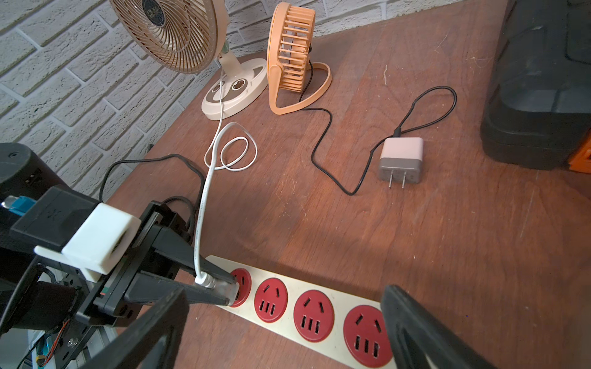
**Which way should I jog the tool to line it up with the power strip at (331, 347), left or right?
A: left B: right**
B

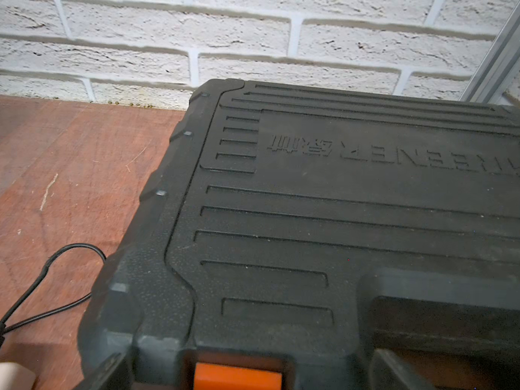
**Which way should I jog the tool to line it up with the black tool case at (336, 214), left or right?
A: left B: right**
B

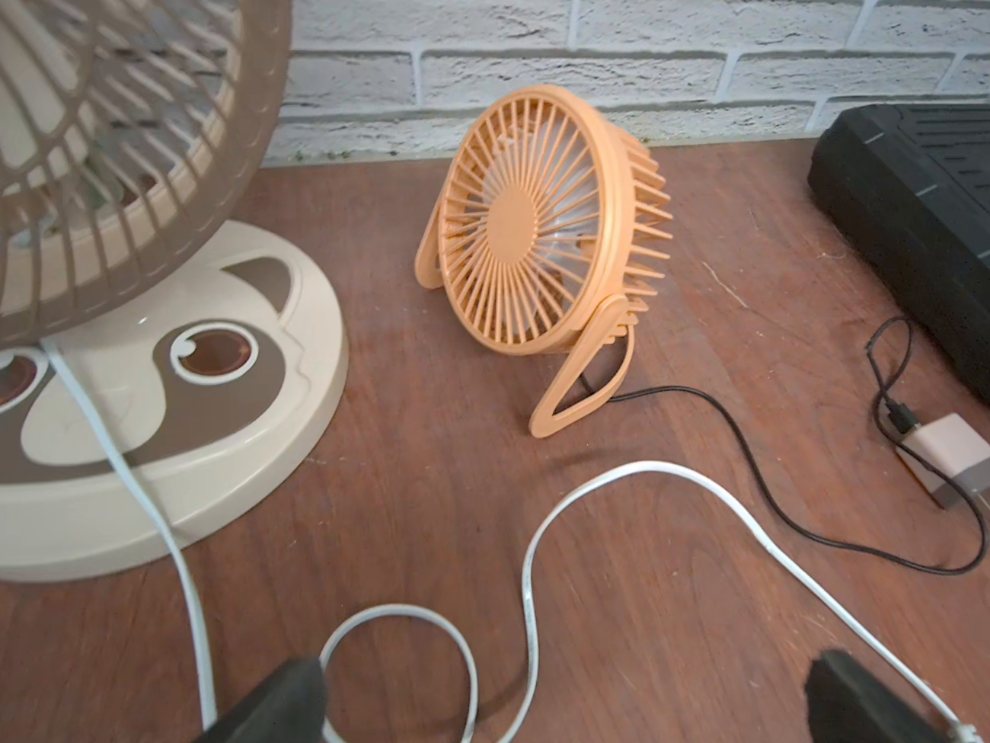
**Which way should I jog the tool to line it up with the big beige desk fan at (70, 44), left or right?
A: right B: left**
B

